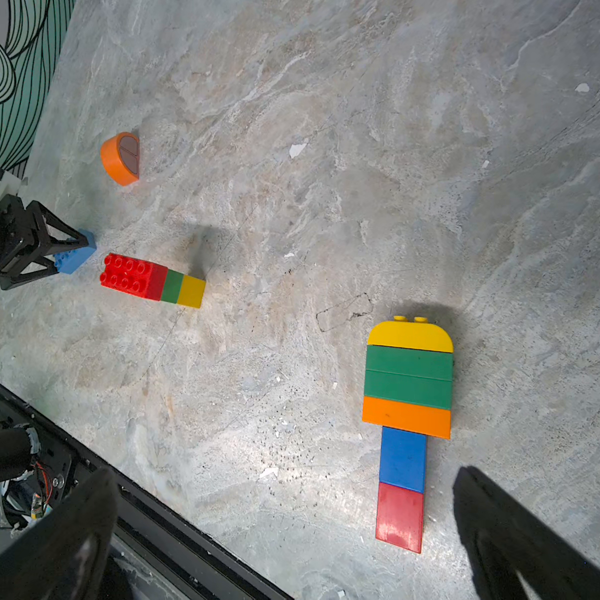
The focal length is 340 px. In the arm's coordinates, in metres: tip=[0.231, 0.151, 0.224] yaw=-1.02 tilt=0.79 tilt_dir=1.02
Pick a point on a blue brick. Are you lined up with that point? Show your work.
Blue brick: pixel (401, 444)
Where the gripper would land if it went straight down: (381, 419)
Error right in the picture ≈ 0.013 m
Error up in the picture ≈ -0.016 m
Picture right, in the arm's axes = (cos(yaw), sin(yaw)) = (cos(-1.02), sin(-1.02)) = (0.523, -0.852)
Picture up, in the arm's axes = (-sin(yaw), cos(yaw)) = (0.852, 0.523)
Move = error right × picture right + error up × picture up = 0.013 × (0.523, -0.852) + (-0.016) × (0.852, 0.523) = (-0.007, -0.019) m
Target = tip + move = (0.231, 0.151) + (-0.007, -0.019) = (0.224, 0.132) m
Length of the move = √((-0.007)² + (-0.019)²) = 0.02025 m
Lined up (within 0.02 m)? 0.02025 ≥ 0.02, so no
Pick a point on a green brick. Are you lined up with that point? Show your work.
Green brick: pixel (415, 390)
Where the gripper would land if it went straight down: (381, 419)
Error right in the picture ≈ 0.026 m
Error up in the picture ≈ 0.021 m
Picture right, in the arm's axes = (cos(yaw), sin(yaw)) = (cos(-1.02), sin(-1.02)) = (0.523, -0.852)
Picture up, in the arm's axes = (-sin(yaw), cos(yaw)) = (0.852, 0.523)
Move = error right × picture right + error up × picture up = 0.026 × (0.523, -0.852) + 0.021 × (0.852, 0.523) = (0.031, -0.011) m
Target = tip + move = (0.231, 0.151) + (0.031, -0.011) = (0.262, 0.140) m
Length of the move = √(0.031² + (-0.011)²) = 0.033 m
Lined up (within 0.02 m)? 0.033 ≥ 0.02, so no
